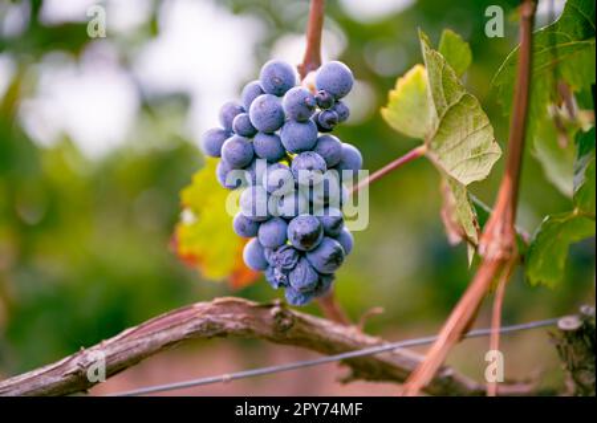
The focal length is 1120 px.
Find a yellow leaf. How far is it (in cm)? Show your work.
Location: (210, 231)
Endpoints: (195, 174), (232, 285)
Apparent size = sqrt((232 - 195)^2 + (285 - 174)^2) = 117 px
Physical size: about 7.5 cm
Depth = focal length * physical size / apparent size = 1120 * 7.5 / 117 = 71.8 cm
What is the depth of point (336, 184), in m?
0.571
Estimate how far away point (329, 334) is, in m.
0.632
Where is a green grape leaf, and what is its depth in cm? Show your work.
Location: (447, 129)
Endpoints: (426, 36), (471, 256)
Apparent size = sqrt((471 - 426)^2 + (256 - 36)^2) = 225 px
Physical size: about 11.6 cm
Depth = focal length * physical size / apparent size = 1120 * 11.6 / 225 = 57.7 cm
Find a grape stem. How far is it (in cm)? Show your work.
Location: (390, 167)
Endpoints: (350, 191), (426, 146)
Apparent size = sqrt((426 - 350)^2 + (191 - 146)^2) = 88 px
Physical size: about 5.0 cm
Depth = focal length * physical size / apparent size = 1120 * 5.0 / 88 = 63.6 cm
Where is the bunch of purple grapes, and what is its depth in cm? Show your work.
Location: (289, 175)
Endpoints: (281, 61), (297, 302)
Apparent size = sqrt((297 - 281)^2 + (302 - 61)^2) = 242 px
Physical size: about 12.3 cm
Depth = focal length * physical size / apparent size = 1120 * 12.3 / 242 = 56.9 cm
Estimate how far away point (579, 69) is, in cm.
62.4
